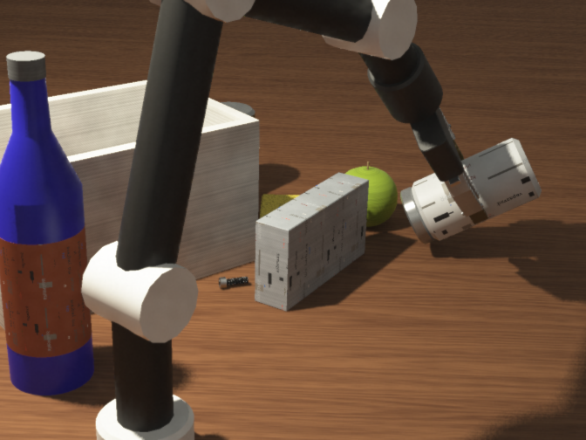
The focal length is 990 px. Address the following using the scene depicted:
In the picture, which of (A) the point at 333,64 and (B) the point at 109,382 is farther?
(A) the point at 333,64

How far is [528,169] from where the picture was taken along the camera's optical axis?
1103mm

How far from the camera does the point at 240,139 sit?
1.076 metres

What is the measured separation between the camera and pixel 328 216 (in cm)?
107.2

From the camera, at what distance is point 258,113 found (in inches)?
64.95

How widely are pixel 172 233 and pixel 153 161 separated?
0.057 metres

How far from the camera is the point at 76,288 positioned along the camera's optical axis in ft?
2.849

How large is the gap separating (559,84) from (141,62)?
801 millimetres

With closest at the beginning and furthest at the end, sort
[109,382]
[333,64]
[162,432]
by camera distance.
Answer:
[162,432]
[109,382]
[333,64]

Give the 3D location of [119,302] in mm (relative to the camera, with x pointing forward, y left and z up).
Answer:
(735, 128, -61)

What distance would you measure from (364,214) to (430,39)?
3.624ft

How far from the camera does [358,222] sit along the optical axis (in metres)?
1.141

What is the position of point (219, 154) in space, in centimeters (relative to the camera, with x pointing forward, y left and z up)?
(106.5, 7.9, 7.0)

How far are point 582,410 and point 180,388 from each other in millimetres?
366

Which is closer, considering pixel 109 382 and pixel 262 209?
pixel 109 382

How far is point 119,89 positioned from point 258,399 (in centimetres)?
45.8

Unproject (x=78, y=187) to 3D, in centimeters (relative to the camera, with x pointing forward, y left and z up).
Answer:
(84.6, 18.3, 2.8)

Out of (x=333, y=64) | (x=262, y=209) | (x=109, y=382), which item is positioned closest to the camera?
(x=109, y=382)

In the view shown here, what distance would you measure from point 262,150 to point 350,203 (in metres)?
0.403

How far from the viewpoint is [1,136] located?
43.43 inches

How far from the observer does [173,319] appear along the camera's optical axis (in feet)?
2.469

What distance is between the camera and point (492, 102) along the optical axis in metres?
1.747
